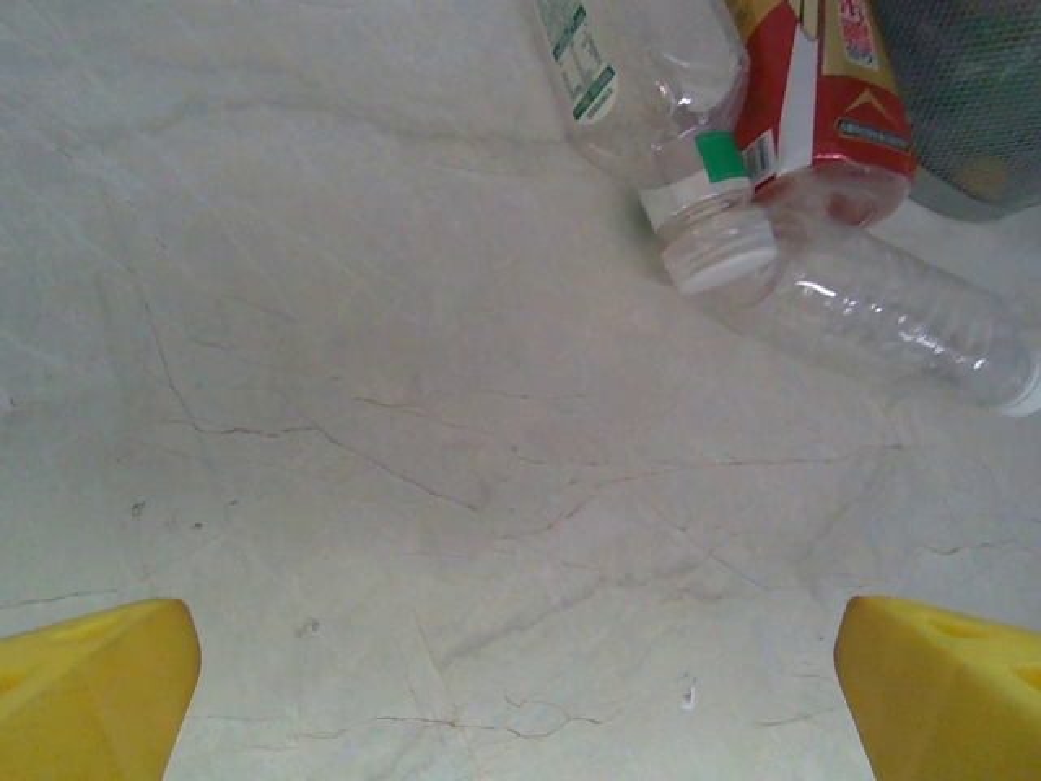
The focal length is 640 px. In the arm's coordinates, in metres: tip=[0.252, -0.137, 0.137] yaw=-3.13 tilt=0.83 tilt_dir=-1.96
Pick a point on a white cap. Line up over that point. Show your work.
White cap: pixel (732, 244)
Where the gripper would land: (364, 608)
Gap right in the image ≈ 0.114 m
Gap up in the image ≈ 0.124 m
Image right, in the arm's axes = (cos(yaw), sin(yaw)) = (cos(-3.13), sin(-3.13)) = (-1.000, -0.012)
Image up, in the arm's axes = (-sin(yaw), cos(yaw)) = (0.012, -1.000)
Move = gap right × image right + gap up × image up = 0.114 × (-1.000, -0.012) + 0.124 × (0.012, -1.000) = (-0.113, -0.125) m
Goal = tip + move = (0.252, -0.137) + (-0.113, -0.125) = (0.139, -0.262) m
Distance to move = √((-0.113)² + (-0.125)²) = 0.169 m
Already lined up (within 0.02 m)? 0.169 ≥ 0.02, so no
